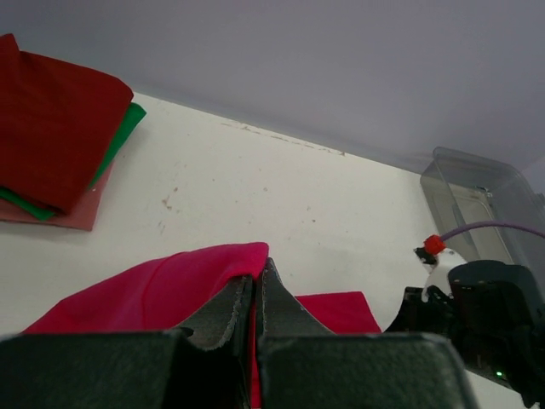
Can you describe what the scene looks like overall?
A gripper is holding or touching a bright pinkish-red cloth over a scuffed white table. A stack of folded fabrics in dark red, green and a pinkish tone sits at the upper left. On the right there is a black device with a purple cable, and a clear plastic container behind it.
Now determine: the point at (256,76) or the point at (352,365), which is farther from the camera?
point at (256,76)
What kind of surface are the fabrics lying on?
A scuffed white tabletop.
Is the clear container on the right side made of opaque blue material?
No, it's transparent and colourless.
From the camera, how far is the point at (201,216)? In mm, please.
546
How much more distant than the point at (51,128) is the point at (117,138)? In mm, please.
88
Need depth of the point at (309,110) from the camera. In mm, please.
709
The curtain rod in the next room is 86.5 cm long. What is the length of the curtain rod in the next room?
86.5 cm
